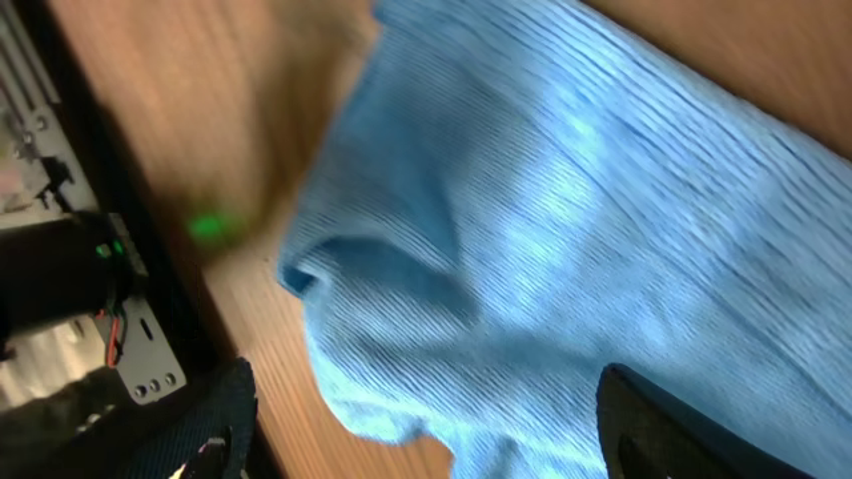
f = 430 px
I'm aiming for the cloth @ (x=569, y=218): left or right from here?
Right
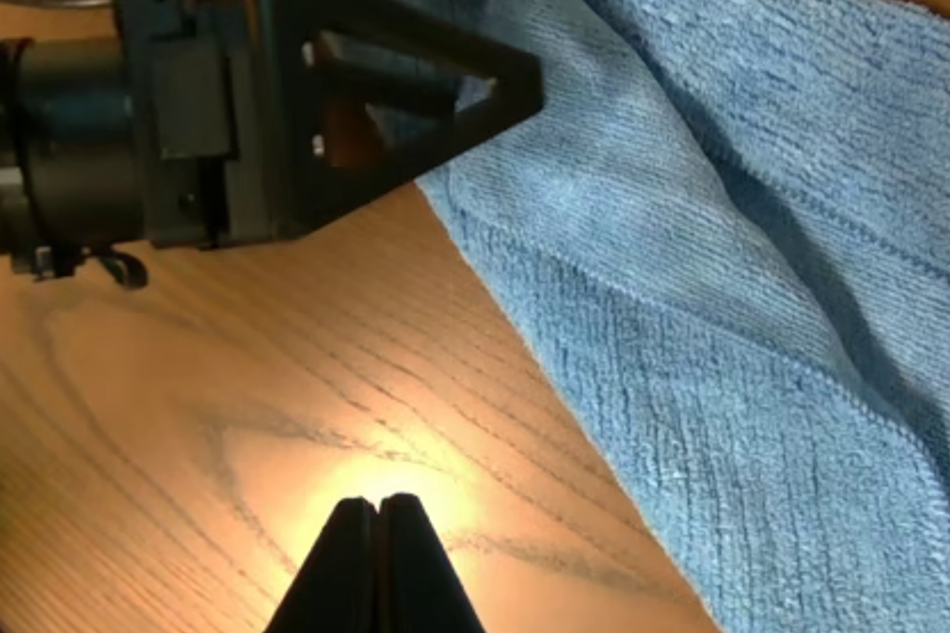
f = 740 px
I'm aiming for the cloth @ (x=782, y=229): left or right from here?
Right
